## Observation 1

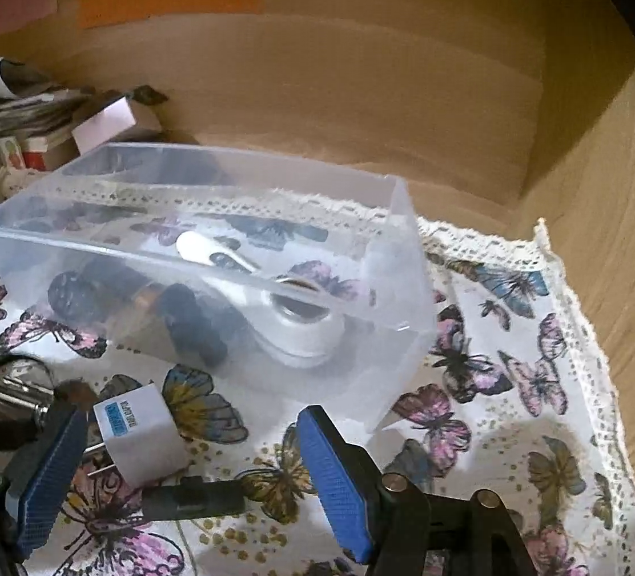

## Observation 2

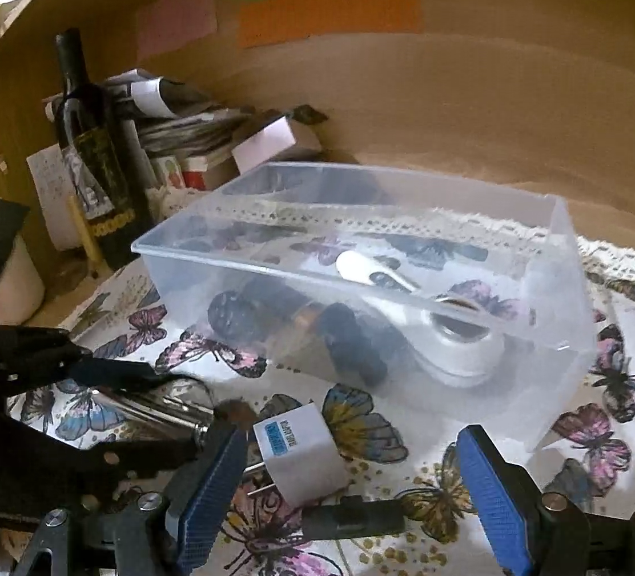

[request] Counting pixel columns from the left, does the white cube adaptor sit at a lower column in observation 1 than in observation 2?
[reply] yes
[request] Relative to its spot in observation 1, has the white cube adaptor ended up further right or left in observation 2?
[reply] right
